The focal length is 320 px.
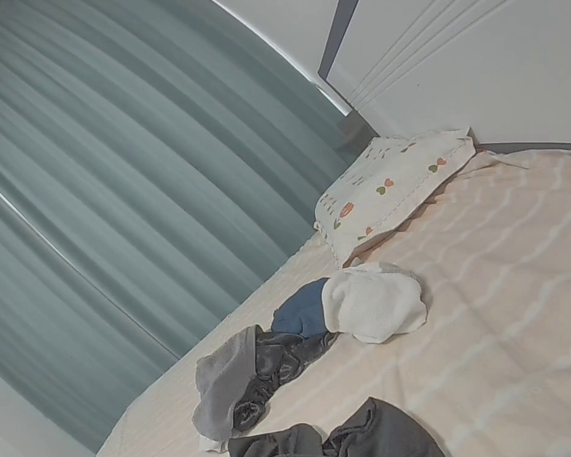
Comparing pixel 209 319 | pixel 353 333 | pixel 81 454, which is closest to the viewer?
pixel 353 333

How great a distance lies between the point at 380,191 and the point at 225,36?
1.293m

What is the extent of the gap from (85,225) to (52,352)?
1138 millimetres

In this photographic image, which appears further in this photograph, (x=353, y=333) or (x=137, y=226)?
(x=137, y=226)

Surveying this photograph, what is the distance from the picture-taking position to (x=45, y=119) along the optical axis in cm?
160.7

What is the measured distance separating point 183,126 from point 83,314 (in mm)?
1400

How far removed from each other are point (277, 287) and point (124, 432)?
3.255ft

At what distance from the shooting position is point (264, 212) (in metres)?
1.725

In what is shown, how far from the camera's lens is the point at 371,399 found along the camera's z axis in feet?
1.145

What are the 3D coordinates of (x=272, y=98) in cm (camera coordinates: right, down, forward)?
(-4.8, -65.5, 162.8)

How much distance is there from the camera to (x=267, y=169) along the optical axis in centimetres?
168.7

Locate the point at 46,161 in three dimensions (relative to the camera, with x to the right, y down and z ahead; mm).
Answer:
(-1414, -500, 1651)

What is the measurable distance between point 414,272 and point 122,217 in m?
1.660

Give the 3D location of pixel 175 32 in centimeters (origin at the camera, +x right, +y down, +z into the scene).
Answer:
(-51.5, -105.7, 155.4)

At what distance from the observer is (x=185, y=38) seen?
156.2cm

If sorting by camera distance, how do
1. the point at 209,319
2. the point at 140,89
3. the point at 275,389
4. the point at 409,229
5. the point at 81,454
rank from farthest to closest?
the point at 81,454 > the point at 209,319 > the point at 140,89 > the point at 409,229 > the point at 275,389

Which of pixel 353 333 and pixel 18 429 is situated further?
pixel 18 429

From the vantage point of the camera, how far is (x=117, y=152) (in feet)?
5.431

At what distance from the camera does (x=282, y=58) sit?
159.1 centimetres

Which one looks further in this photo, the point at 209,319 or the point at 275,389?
the point at 209,319

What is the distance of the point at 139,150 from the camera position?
5.445 ft

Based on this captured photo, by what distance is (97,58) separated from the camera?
155.8cm

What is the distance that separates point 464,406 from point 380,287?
0.215 metres
